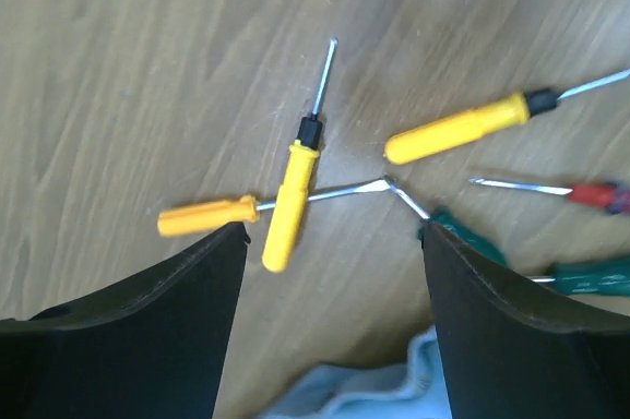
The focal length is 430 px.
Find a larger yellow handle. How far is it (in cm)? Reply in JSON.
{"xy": [452, 131], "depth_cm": 24.0}
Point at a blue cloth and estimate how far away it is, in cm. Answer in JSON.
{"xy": [399, 398], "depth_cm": 24.4}
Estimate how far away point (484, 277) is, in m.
0.093
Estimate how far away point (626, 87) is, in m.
0.237
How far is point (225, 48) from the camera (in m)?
0.263
